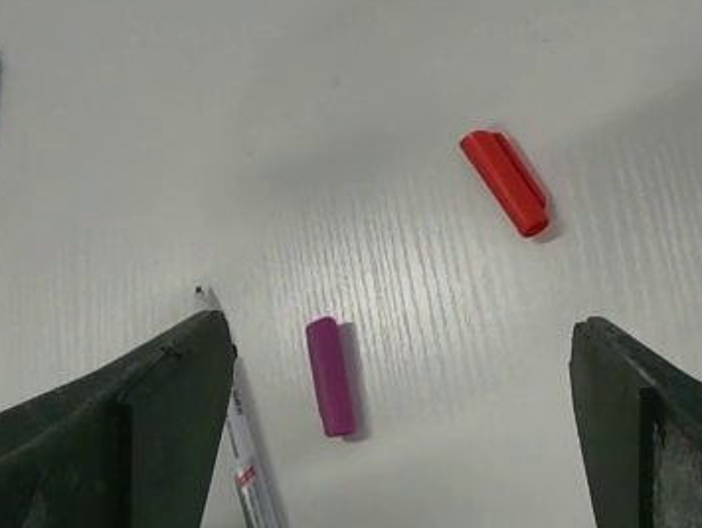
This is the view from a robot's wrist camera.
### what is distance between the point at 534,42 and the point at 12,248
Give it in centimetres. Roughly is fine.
28 cm

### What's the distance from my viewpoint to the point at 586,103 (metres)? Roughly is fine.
0.26 m

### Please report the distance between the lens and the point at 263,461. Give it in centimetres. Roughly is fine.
30 cm

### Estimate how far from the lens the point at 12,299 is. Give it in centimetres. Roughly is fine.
40 cm

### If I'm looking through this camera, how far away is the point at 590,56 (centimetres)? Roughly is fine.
26 cm

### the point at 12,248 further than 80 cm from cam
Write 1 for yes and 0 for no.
0

